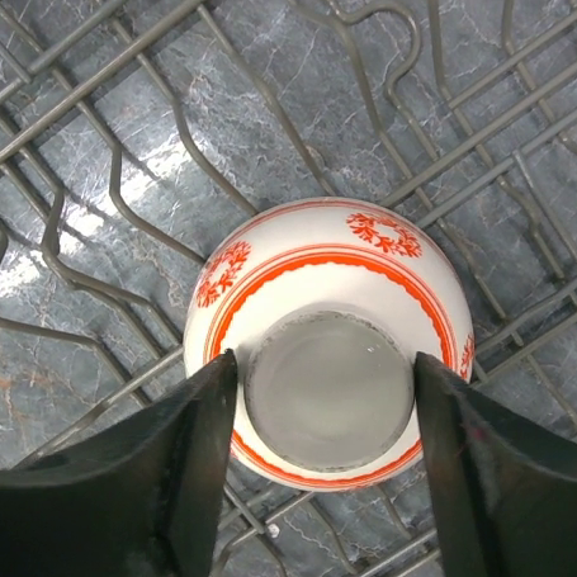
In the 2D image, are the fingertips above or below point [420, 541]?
above

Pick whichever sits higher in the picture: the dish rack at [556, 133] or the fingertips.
the dish rack at [556, 133]

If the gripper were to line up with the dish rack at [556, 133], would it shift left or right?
right

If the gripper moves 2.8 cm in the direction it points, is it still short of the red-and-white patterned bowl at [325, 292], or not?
no

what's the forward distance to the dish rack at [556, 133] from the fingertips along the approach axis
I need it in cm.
~9.6 cm

